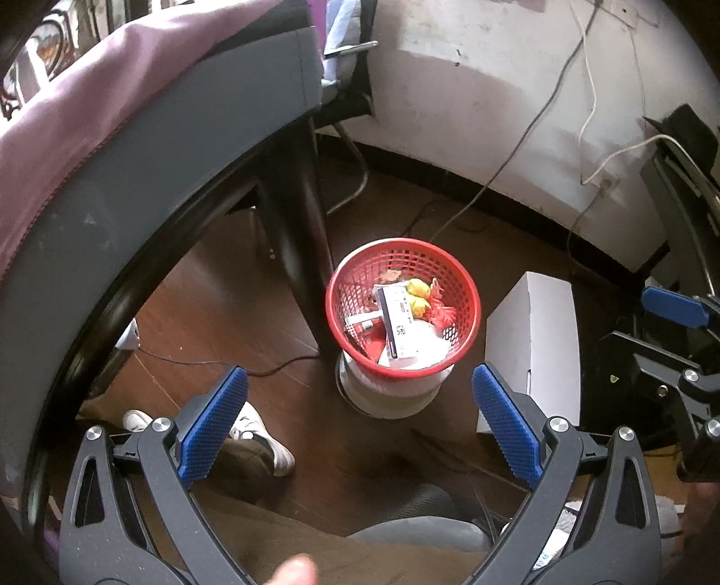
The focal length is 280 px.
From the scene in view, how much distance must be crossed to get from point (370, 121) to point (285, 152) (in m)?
0.859

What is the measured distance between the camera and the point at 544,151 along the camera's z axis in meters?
0.692

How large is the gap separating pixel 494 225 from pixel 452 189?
0.223 meters

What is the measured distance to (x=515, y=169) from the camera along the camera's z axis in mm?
807

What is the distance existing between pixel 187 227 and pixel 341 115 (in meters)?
0.684

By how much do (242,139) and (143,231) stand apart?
8.8 centimetres

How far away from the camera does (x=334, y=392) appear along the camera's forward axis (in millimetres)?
715

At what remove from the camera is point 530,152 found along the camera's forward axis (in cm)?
72.5

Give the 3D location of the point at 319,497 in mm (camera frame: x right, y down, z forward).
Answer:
(-109, 549, 572)

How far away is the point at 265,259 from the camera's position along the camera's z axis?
0.906 meters

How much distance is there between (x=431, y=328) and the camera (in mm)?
399

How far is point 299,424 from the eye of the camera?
2.202ft

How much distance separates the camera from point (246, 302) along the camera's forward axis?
0.832m

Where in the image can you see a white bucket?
[387, 396]

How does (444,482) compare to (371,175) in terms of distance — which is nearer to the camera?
(444,482)

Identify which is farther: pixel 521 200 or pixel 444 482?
pixel 521 200

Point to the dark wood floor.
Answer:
(217, 316)

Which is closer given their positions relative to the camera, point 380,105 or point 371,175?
point 380,105

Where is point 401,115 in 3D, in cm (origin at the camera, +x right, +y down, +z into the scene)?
(14.5, -61.8, 85.1)

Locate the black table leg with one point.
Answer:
(294,216)
